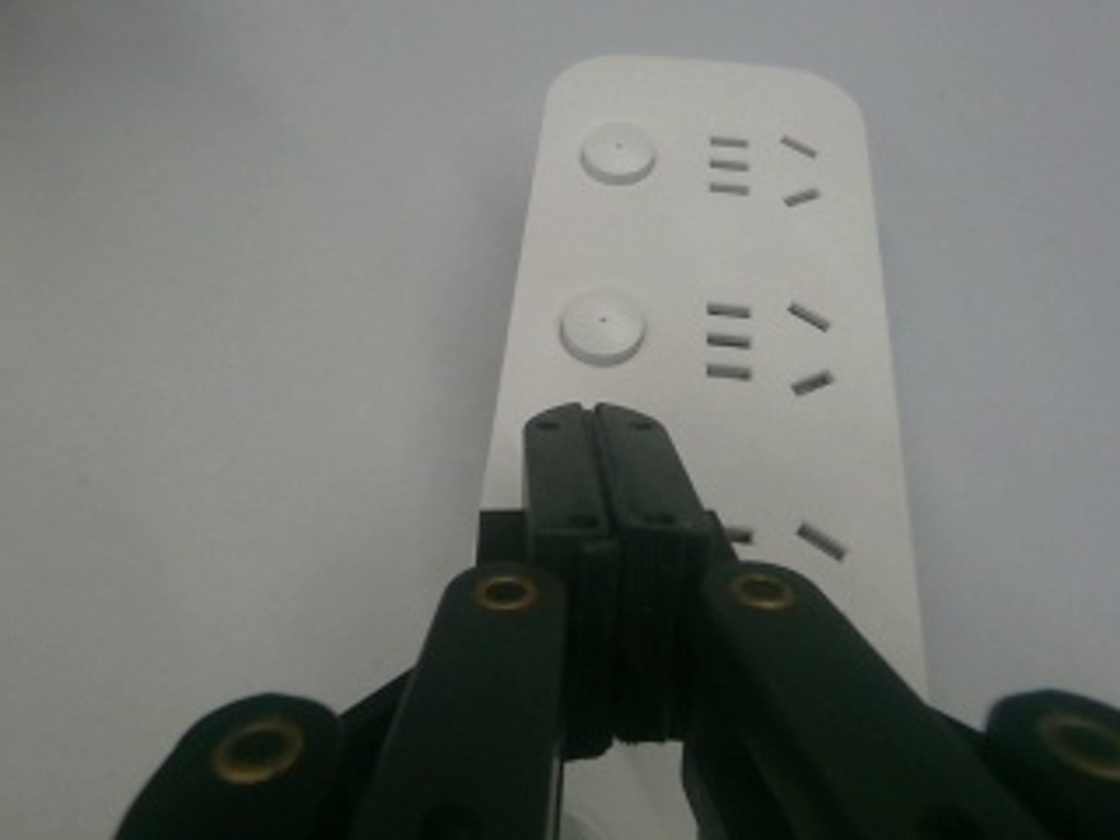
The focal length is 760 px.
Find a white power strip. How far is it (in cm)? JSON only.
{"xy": [701, 320], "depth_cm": 13.4}
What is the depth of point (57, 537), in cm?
15.0
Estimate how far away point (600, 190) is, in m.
0.149
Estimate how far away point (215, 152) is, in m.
0.199
